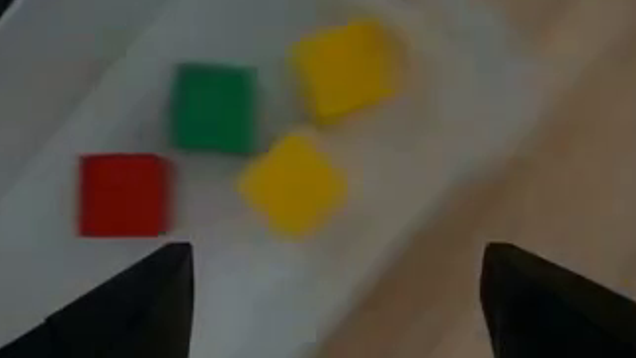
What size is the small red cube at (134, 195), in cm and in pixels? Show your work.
Physical size ~ 3.2 cm
Endpoints: (79, 195), (168, 195)
Size in the image = 168 - 79 = 89 px
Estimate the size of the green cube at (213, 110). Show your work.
Physical size ~ 3.1 cm
Endpoints: (213, 64), (213, 151)
Size in the image = 151 - 64 = 87 px
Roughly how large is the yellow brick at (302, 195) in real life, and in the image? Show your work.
Physical size ~ 3.2 cm
Endpoints: (265, 155), (325, 221)
Size in the image = sqrt((325 - 265)**2 + (221 - 155)**2) = 89 px
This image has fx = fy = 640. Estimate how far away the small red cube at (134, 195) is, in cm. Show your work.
Depth = focal length * physical size / size in the image = 640 * 3.2 / 89 = 23.0 cm
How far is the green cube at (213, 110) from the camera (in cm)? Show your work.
Depth = focal length * physical size / size in the image = 640 * 3.1 / 87 = 22.8 cm
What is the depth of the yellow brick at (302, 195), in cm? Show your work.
Depth = focal length * physical size / size in the image = 640 * 3.2 / 89 = 23.0 cm
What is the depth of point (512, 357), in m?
0.096
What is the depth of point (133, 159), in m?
0.235
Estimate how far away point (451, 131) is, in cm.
26.3
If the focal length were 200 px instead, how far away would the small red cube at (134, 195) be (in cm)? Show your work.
Depth = focal length * physical size / size in the image = 200 * 3.2 / 89 = 7.2 cm
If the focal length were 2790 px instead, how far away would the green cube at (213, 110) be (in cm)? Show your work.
Depth = focal length * physical size / size in the image = 2790 * 3.1 / 87 = 99.4 cm
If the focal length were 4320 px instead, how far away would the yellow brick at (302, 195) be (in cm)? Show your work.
Depth = focal length * physical size / size in the image = 4320 * 3.2 / 89 = 155.3 cm
